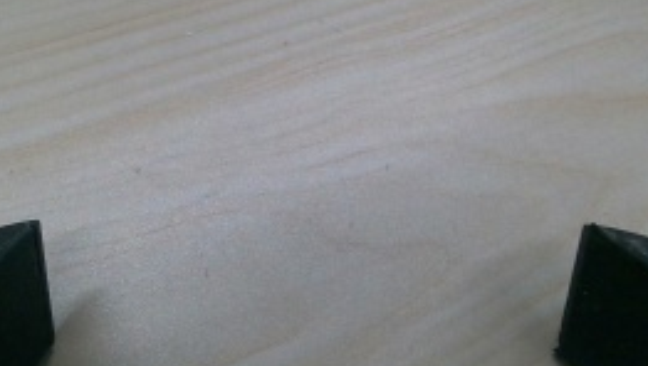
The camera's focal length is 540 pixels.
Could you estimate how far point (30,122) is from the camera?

11.4 cm

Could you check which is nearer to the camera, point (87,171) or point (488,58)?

Point (87,171)

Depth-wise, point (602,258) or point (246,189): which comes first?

Point (602,258)

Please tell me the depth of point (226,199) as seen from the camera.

11.0 cm

